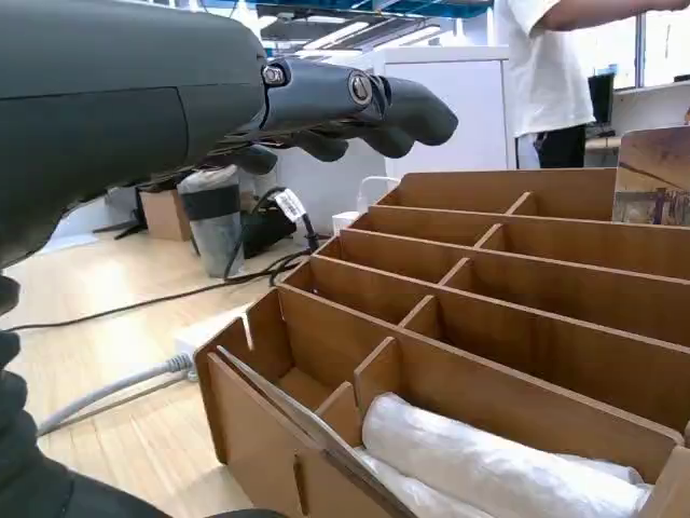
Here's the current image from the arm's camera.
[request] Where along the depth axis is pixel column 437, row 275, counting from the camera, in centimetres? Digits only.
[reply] 20.0
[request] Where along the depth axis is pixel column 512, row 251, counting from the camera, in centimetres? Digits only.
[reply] 19.1
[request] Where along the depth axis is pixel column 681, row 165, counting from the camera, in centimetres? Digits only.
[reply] 15.8
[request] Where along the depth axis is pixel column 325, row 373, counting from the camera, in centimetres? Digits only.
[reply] 22.1
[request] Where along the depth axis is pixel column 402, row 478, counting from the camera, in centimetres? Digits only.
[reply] 14.3
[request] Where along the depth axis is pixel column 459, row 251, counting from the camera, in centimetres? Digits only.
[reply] 18.9
